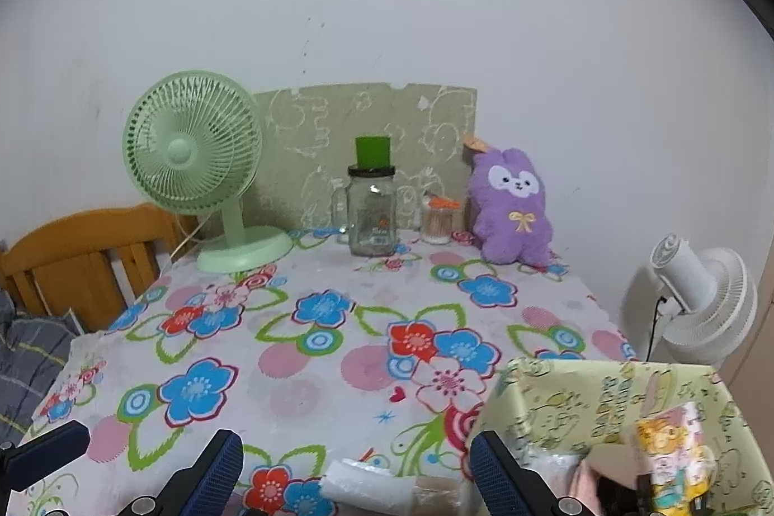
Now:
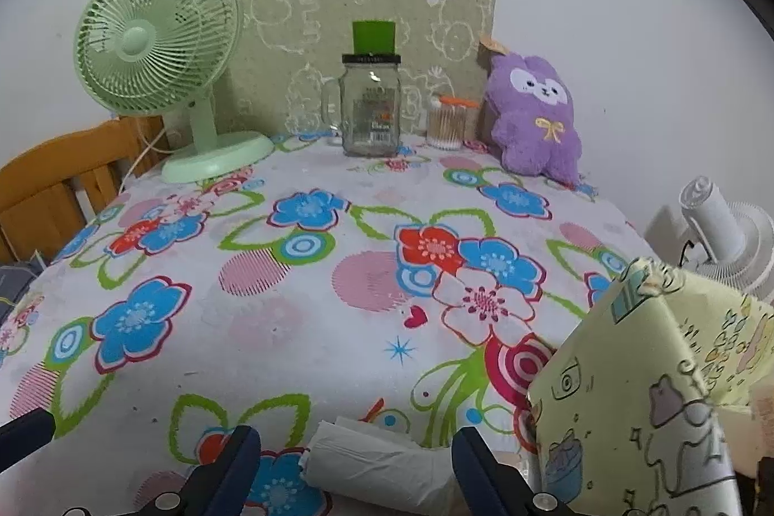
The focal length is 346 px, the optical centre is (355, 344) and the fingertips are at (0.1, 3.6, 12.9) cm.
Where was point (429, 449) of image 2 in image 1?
[401, 478]
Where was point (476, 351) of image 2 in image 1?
[438, 417]
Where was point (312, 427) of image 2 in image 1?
[327, 465]
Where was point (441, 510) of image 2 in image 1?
[404, 512]
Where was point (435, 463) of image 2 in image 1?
[404, 485]
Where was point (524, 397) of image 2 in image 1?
[467, 447]
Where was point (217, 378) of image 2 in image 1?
[262, 434]
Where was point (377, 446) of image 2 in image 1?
[368, 476]
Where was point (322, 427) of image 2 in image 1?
[334, 464]
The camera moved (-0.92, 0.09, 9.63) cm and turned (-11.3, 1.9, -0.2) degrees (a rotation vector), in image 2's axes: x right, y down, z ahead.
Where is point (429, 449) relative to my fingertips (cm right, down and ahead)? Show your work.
Match in image 1: (401, 478)
Lens distortion: too large to triangulate
Estimated depth ≈ 13.6 cm
Right of the camera ≈ 3.0 cm
Down from the camera ≈ 4.4 cm
Offset = (right, down, depth) - fingertips = (3.0, 4.4, 13.6) - (0.1, 3.6, 12.9) = (2.9, 0.8, 0.7) cm
Between the fingers? maybe
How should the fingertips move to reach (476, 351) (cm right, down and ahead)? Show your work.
Match in image 1: (438, 417)
Lens distortion: small
Without the rotation = (438, 417) rotated by (11.3, -1.9, 0.2) degrees = (424, 348)
Shift in x = 424 - 476 = -52 px
Pixels from centre = 424 - 355 = 69 px
Depth = (focal length * move right - pixels from centre * move ahead) / shift = (346 * (-0.92) - 69 * 9.63) / (-52) = (-318.32 - 664.47) / (-52) = -982.79 / (-52) = 18.9 cm
Right of the camera ≈ 6.9 cm
Down from the camera ≈ 0.4 cm
Offset = (right, down, depth) - fingertips = (6.9, 0.4, 18.9) - (0.1, 3.6, 12.9) = (6.8, -3.2, 6.0) cm
Between the fingers? no
